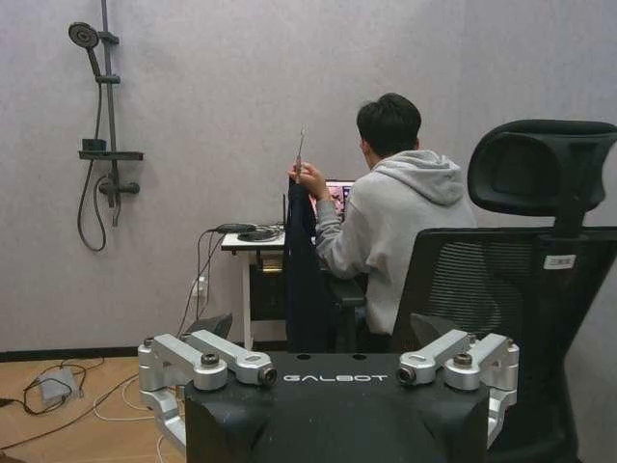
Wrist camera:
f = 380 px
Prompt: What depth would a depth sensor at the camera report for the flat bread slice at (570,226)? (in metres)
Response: No flat bread slice in view.

